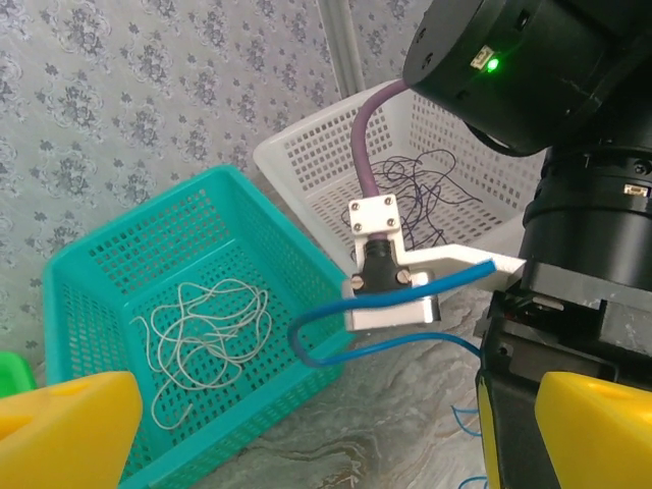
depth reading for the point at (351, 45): 31.0 inches
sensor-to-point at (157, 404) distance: 16.5 inches
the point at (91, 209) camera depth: 20.9 inches
